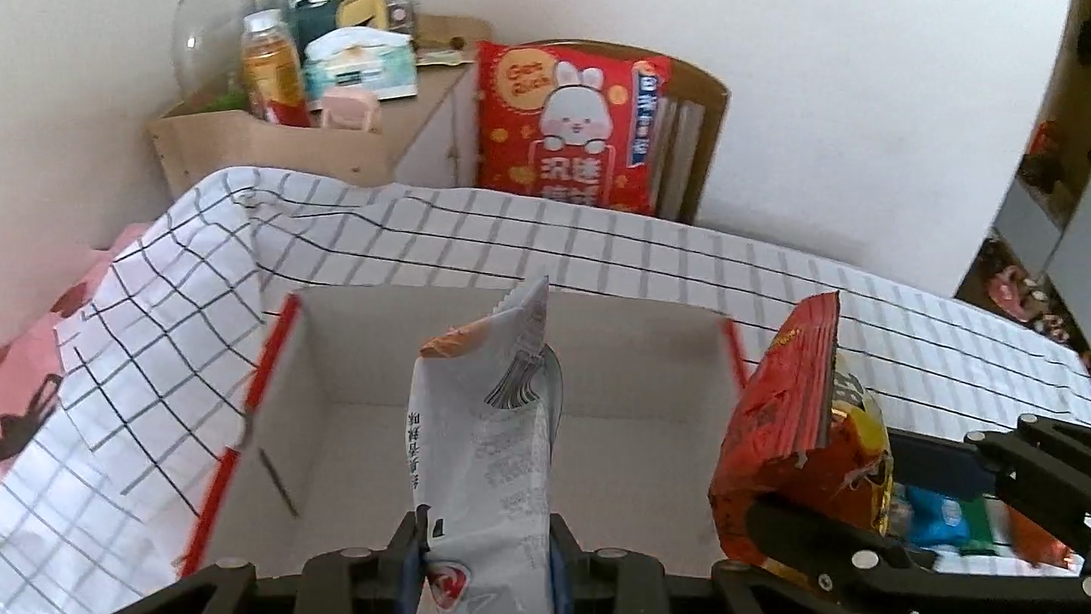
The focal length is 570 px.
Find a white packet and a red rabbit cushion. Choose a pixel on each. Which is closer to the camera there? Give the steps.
White packet: at (486, 390), depth: about 15.8 cm
Red rabbit cushion: at (565, 122), depth: about 92.1 cm
Comparison: 15.8 < 92.1
Closer: white packet
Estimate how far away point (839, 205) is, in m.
1.04
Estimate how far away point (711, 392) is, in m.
0.34
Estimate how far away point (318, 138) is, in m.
0.57
